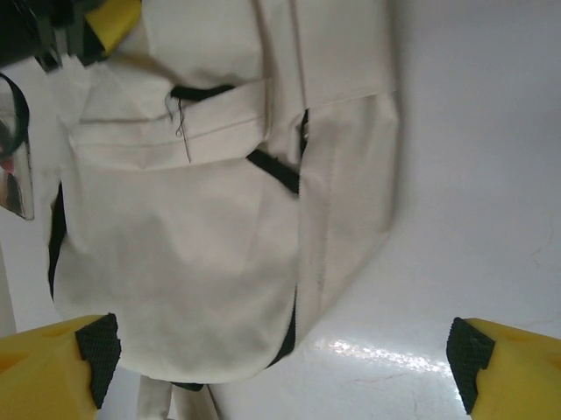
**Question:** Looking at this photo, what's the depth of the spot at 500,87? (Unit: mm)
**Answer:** Approximately 152 millimetres.

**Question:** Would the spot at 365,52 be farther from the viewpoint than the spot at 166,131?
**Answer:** No

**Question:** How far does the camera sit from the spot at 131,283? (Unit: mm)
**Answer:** It's roughly 303 millimetres from the lens.

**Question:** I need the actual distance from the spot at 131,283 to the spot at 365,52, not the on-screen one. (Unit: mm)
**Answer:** That's roughly 261 millimetres.

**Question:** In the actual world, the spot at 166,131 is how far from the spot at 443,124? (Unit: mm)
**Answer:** I'd say 179 millimetres.

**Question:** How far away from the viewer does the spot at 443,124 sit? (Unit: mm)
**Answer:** It's roughly 167 millimetres from the lens.

